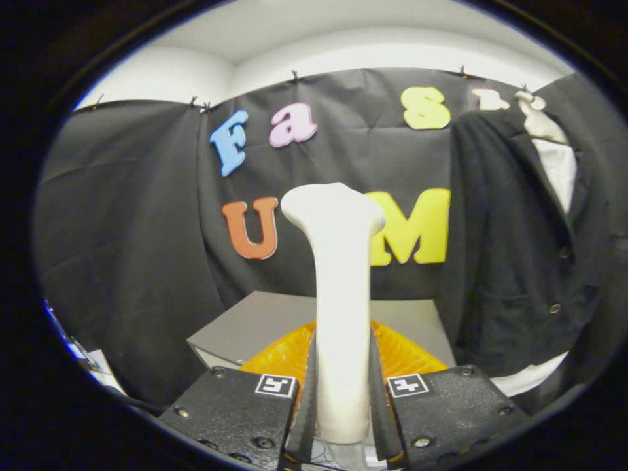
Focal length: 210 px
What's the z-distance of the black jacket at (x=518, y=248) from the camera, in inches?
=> 8.1
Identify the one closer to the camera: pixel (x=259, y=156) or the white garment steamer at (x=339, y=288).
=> white garment steamer at (x=339, y=288)
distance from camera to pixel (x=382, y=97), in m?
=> 0.638
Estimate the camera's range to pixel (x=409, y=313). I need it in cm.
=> 42.3
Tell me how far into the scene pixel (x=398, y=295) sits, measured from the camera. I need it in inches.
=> 30.3
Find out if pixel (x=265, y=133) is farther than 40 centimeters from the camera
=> Yes.
